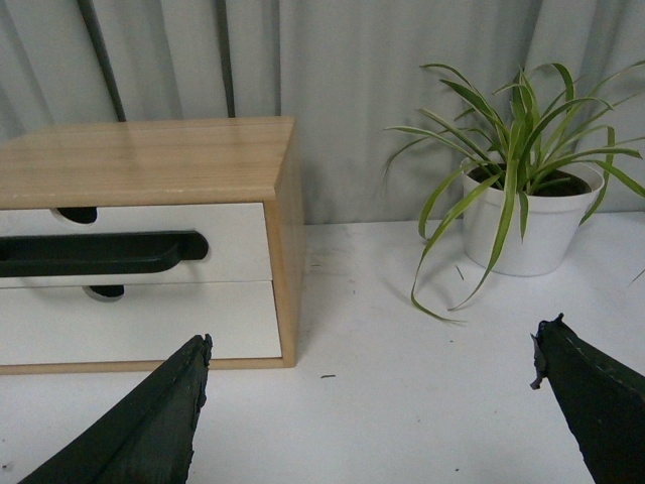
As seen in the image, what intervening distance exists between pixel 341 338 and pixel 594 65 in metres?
0.53

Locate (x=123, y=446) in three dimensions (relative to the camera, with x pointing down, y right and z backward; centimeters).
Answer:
(3.3, -3.3, -6.5)

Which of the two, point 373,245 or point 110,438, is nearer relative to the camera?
point 110,438

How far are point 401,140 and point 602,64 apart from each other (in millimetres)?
298

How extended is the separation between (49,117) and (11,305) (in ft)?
1.12

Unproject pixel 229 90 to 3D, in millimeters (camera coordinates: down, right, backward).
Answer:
(-231, -138, -589)

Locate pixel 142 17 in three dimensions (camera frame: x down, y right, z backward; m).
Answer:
(-0.304, -0.239, -0.527)

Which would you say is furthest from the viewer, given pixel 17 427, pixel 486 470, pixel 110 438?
pixel 17 427

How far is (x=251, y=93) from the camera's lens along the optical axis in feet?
1.91

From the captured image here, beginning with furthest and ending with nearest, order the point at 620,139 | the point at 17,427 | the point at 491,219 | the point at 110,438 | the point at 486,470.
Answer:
the point at 620,139 → the point at 491,219 → the point at 17,427 → the point at 486,470 → the point at 110,438

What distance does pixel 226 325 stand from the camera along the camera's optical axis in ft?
1.32

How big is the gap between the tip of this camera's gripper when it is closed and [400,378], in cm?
35.2

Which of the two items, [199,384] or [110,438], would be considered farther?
[199,384]

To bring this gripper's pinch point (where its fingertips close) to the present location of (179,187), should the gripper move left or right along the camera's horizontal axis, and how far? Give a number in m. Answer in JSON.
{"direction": "left", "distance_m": 0.127}

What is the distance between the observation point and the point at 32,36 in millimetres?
518

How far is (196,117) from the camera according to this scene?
0.59m

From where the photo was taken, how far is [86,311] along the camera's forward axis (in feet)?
1.29

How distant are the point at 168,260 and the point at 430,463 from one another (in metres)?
0.28

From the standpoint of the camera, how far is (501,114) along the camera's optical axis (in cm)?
61.2

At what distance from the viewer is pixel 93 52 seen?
1.814 feet

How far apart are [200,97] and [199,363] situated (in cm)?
55.8

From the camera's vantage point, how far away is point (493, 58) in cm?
57.5

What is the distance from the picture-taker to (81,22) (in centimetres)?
52.6

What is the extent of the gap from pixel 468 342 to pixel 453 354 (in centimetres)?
2.9

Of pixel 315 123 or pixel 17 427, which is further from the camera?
pixel 315 123

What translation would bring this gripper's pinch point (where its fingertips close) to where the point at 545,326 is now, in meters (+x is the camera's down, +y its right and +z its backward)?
(-0.003, 0.047, 0.002)

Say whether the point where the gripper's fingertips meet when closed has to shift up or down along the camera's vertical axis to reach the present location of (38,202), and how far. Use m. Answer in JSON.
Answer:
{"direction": "up", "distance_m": 0.060}
